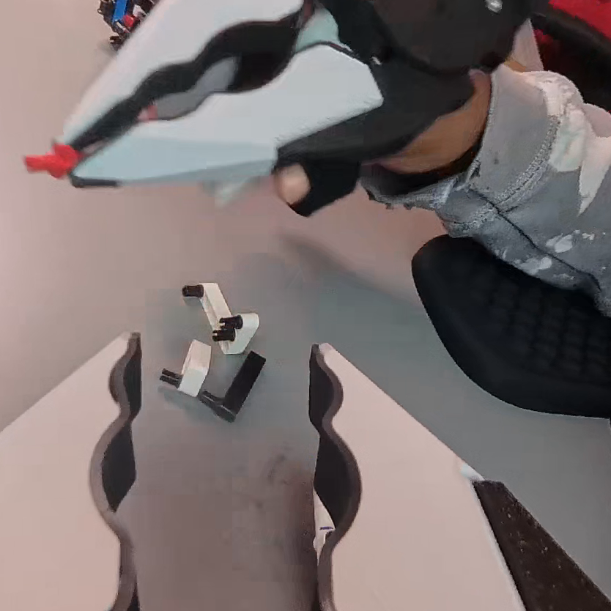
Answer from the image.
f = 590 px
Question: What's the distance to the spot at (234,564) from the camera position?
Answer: 192 millimeters.

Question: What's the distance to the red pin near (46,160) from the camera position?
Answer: 184 millimeters.

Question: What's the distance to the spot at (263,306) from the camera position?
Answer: 293 millimeters.

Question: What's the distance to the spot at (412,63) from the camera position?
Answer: 217 millimeters.

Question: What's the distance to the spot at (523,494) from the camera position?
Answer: 292 millimeters.

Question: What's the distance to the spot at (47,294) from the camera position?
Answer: 233 millimeters.

